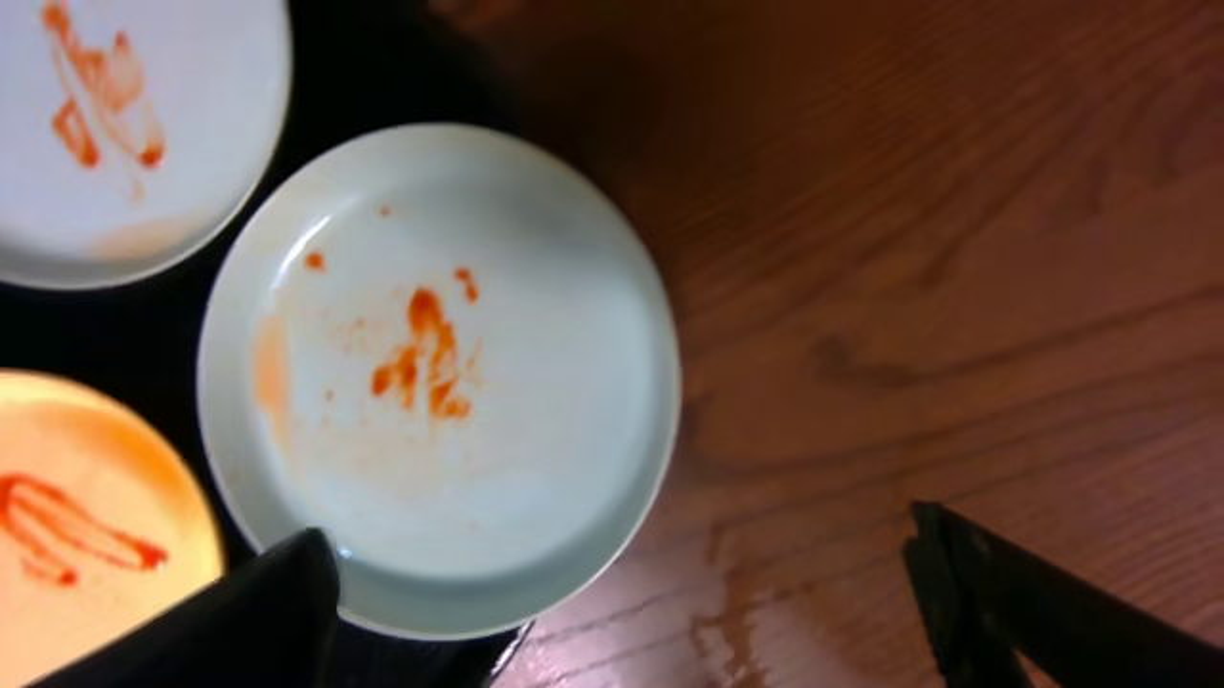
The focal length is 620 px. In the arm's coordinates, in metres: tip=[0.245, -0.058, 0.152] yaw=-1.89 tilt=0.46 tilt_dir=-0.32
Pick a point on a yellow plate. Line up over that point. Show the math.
Yellow plate: pixel (108, 528)
Going straight down, the gripper lands at: (608, 447)
Offset right in the picture ≈ -0.203 m
Offset up in the picture ≈ -0.036 m
Picture right, in the arm's axes = (cos(yaw), sin(yaw)) = (cos(-1.89), sin(-1.89)) = (-0.314, -0.949)
Picture up, in the arm's axes = (-sin(yaw), cos(yaw)) = (0.949, -0.314)
Move = offset right × picture right + offset up × picture up = -0.203 × (-0.314, -0.949) + (-0.036) × (0.949, -0.314) = (0.030, 0.204) m
Target = tip + move = (0.245, -0.058) + (0.030, 0.204) = (0.275, 0.146) m
Length of the move = √(0.030² + 0.204²) = 0.206 m
Lined up before moving (within 0.02 m)? 0.206 ≥ 0.02, so no
